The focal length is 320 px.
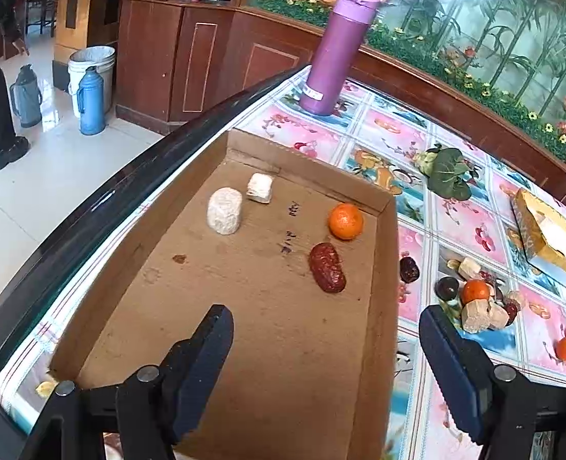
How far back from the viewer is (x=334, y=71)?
0.451 metres

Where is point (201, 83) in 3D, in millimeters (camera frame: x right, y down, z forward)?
(-430, -730, 1433)

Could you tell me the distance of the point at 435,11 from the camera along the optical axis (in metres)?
0.975

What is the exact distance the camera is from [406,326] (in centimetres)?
26.7

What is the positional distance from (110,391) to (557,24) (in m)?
1.685

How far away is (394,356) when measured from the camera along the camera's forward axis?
0.654 ft

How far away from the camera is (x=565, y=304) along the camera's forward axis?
343 millimetres

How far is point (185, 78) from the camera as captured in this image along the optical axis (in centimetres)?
138.3

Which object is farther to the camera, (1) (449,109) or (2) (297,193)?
(1) (449,109)

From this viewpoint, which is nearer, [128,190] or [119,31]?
[128,190]

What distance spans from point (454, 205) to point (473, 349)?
16.57 inches

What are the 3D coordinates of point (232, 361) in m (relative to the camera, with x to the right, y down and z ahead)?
(-0.038, 0.093, 0.209)

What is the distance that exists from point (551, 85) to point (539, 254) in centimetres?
124.9

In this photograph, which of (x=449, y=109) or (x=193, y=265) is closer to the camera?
(x=193, y=265)

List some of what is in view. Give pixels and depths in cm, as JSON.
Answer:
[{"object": "tray", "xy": [247, 341], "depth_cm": 22.2}, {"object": "red date", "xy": [327, 267], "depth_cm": 26.0}]

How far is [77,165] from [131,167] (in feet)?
4.293

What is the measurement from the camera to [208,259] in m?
0.261

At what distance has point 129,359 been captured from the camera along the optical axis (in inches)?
7.45
